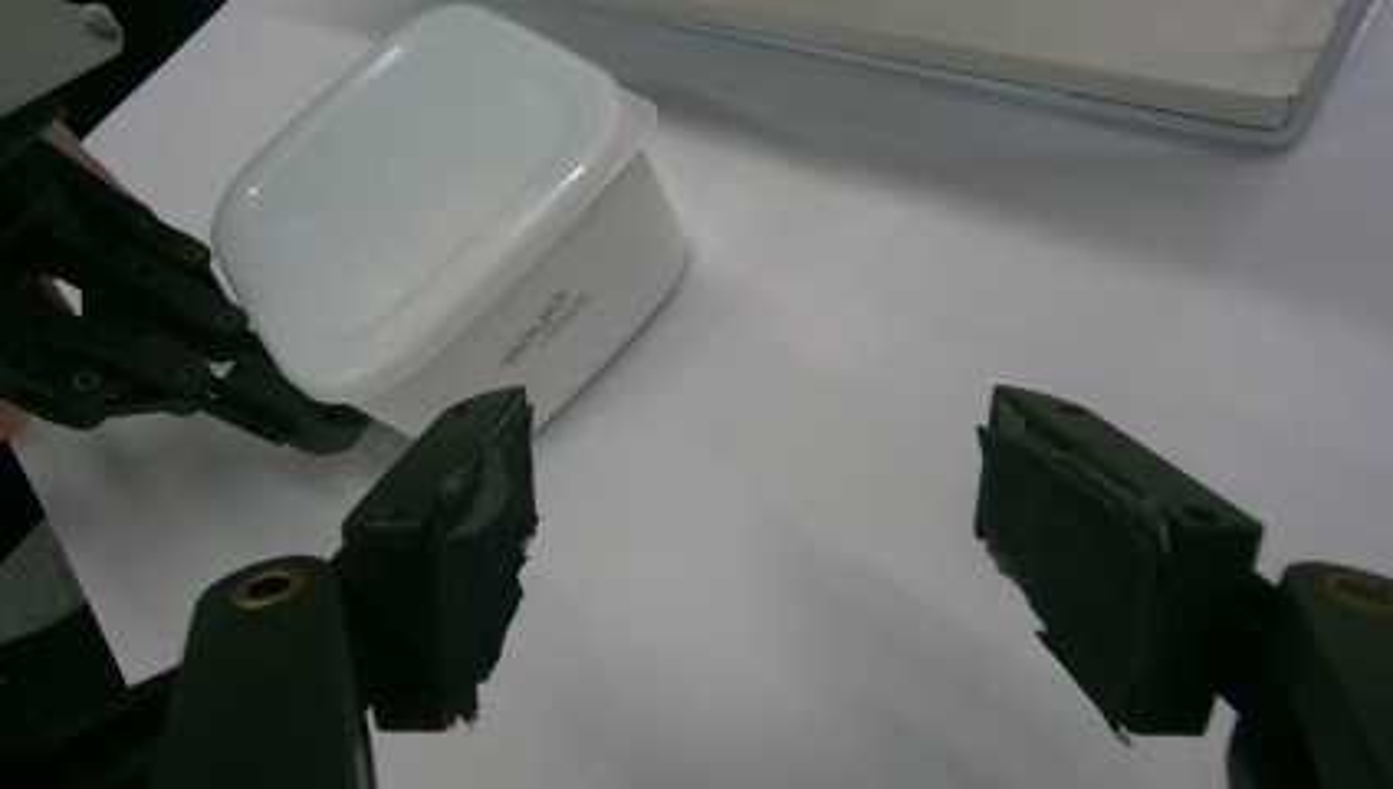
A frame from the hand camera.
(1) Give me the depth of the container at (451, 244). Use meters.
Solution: 0.176 m, roughly.
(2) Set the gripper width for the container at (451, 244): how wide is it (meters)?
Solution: That'd be about 0.108 m.
